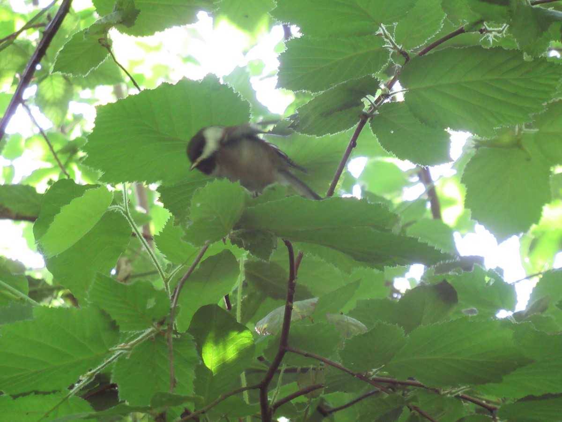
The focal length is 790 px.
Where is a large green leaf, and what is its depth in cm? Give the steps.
Location: (158, 129)
Endpoints: (86, 163), (237, 94)
Apparent size = √((237 - 86)² + (163 - 94)²) = 166 px
Physical size ≈ 10.7 cm
Depth = focal length · physical size / apparent size = 790 · 10.7 / 166 = 50.9 cm
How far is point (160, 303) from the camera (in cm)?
43.9
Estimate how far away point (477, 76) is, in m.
0.488
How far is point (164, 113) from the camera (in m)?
0.505
